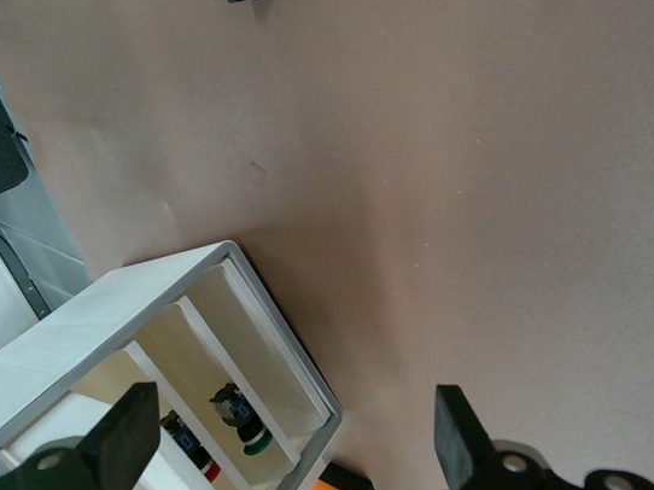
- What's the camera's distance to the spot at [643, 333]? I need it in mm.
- 315 mm
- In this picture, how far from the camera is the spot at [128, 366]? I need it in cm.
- 45.3 cm
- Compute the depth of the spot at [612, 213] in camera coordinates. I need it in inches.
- 11.2 in
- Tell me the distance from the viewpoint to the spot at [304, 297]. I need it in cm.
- 51.8 cm
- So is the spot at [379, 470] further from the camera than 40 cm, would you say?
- yes
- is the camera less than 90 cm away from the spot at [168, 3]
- yes
